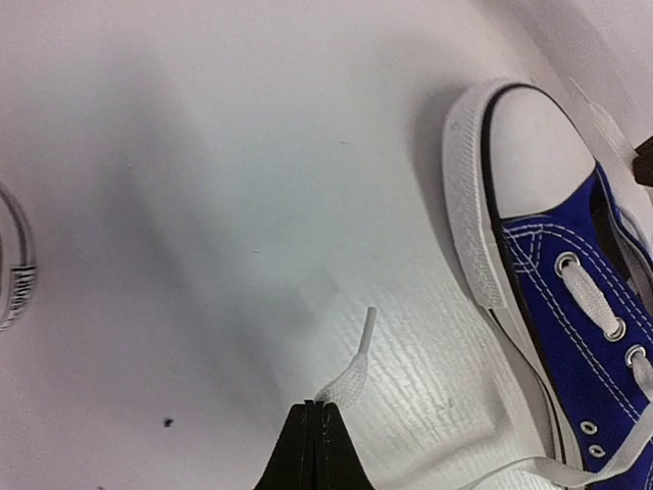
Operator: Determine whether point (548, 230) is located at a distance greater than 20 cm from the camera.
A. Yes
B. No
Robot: B.
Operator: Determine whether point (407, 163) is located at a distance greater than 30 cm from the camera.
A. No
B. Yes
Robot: A.
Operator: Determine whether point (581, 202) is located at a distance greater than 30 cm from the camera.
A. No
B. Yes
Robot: A.
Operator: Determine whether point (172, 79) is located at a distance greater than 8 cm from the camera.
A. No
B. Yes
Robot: B.
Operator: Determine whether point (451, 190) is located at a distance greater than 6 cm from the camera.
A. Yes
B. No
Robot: A.
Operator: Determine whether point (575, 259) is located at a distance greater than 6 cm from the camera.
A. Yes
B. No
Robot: A.
